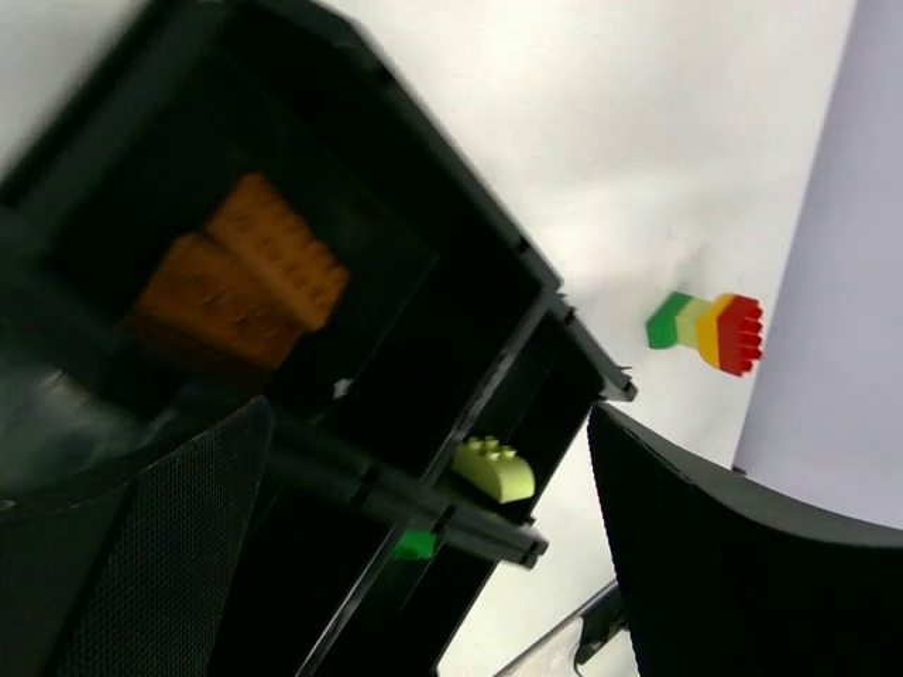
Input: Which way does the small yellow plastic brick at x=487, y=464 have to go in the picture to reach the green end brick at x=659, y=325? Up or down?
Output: Up
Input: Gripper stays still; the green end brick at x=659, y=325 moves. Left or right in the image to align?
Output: Left
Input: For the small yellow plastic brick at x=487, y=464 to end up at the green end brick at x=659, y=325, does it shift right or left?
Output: Right
